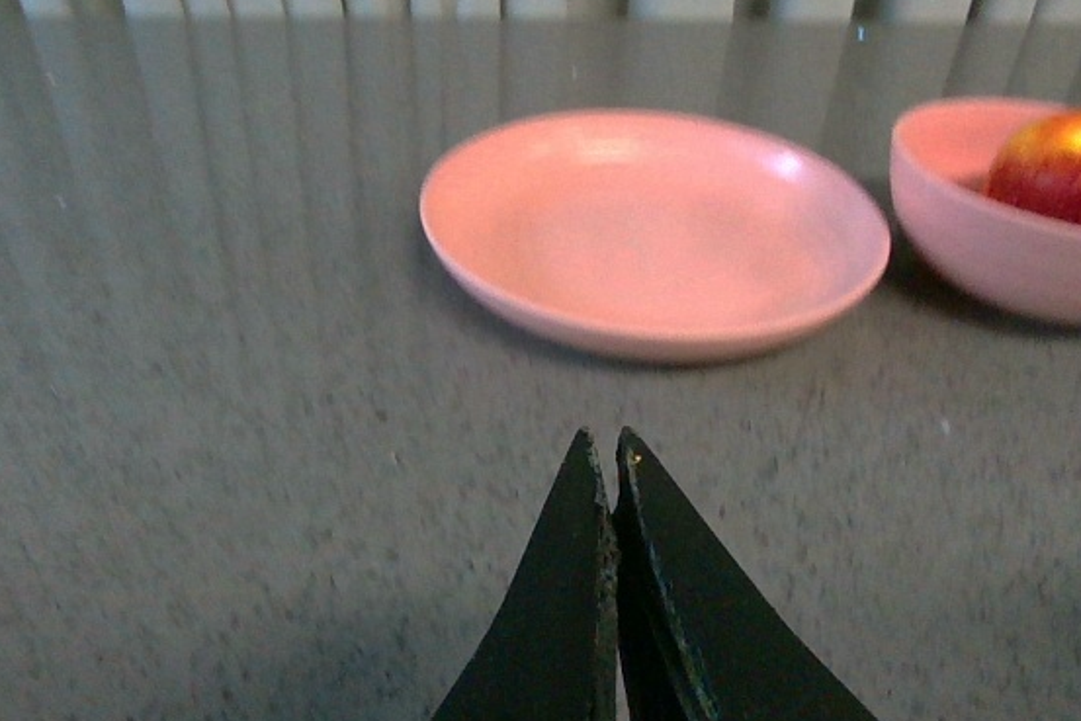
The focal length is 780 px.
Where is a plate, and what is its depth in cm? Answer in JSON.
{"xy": [653, 229], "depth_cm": 35.9}
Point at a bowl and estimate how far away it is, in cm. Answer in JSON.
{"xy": [1021, 253], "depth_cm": 26.6}
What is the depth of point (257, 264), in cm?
33.7
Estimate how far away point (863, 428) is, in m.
0.253
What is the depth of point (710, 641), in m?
0.065
